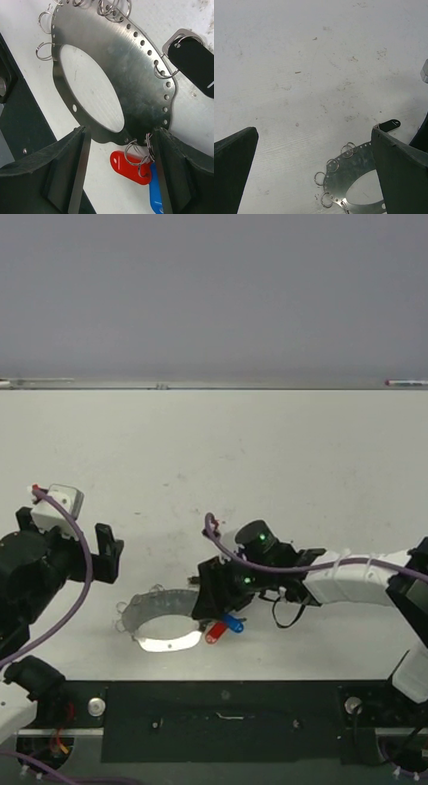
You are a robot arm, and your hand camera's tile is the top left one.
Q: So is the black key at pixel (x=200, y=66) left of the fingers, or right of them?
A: right
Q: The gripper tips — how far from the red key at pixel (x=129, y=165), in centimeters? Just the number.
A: 4.2
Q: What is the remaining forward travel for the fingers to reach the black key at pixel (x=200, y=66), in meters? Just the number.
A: 0.016
